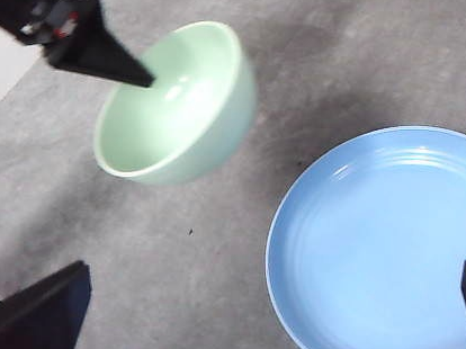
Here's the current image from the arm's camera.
The blue plate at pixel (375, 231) is positioned to the gripper's right.
Ignoring sideways offset, the green bowl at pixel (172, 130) is ahead of the fingertips along the gripper's axis by 301 millimetres.
The approach depth from the fingertips to the blue plate is about 242 millimetres.
